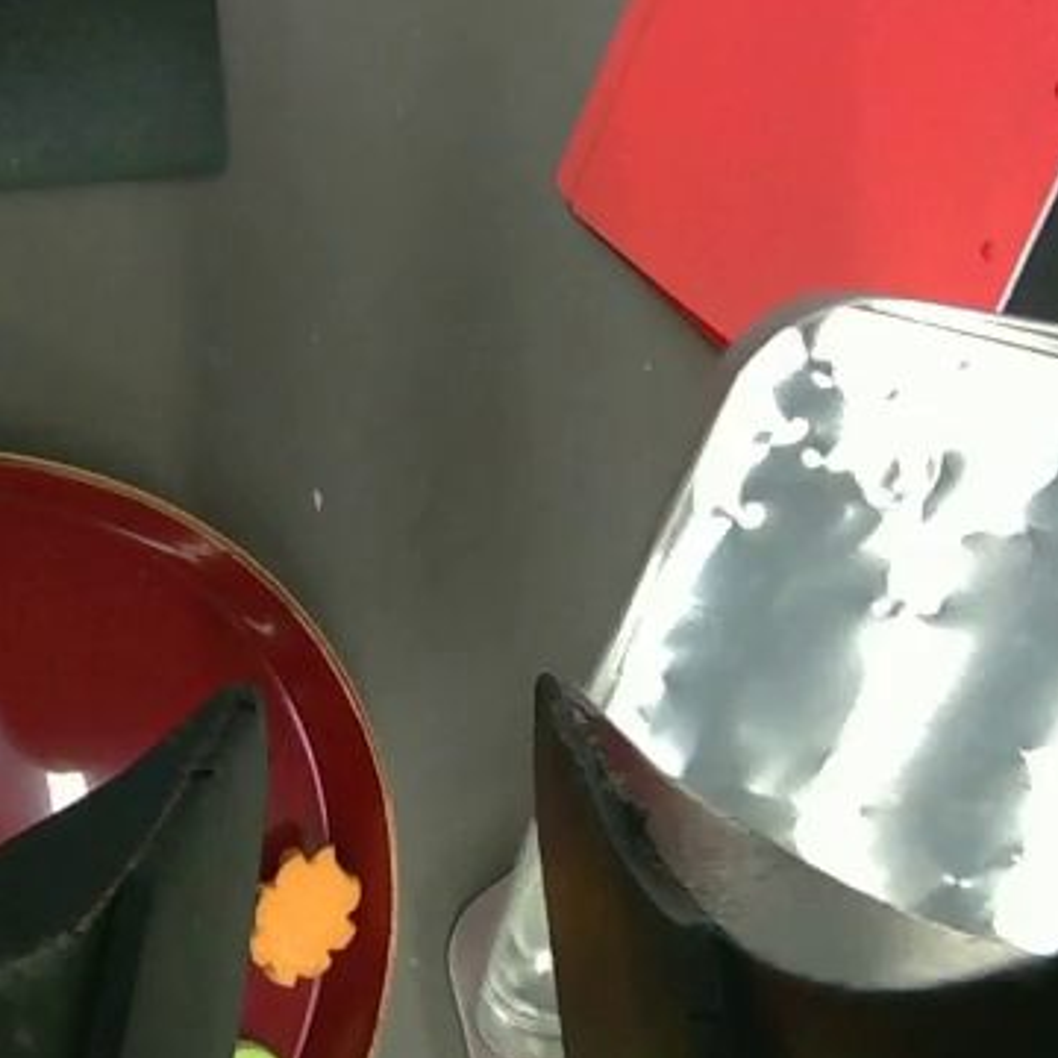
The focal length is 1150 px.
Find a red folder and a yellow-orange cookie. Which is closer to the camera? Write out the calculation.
Red folder: pixel (865, 45), depth ≈ 49.0 cm
Yellow-orange cookie: pixel (304, 909), depth ≈ 36.7 cm
Depths: 36.7 < 49.0
Closer to the camera: yellow-orange cookie
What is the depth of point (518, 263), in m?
0.41
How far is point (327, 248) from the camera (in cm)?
36.4
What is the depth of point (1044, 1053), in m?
0.04
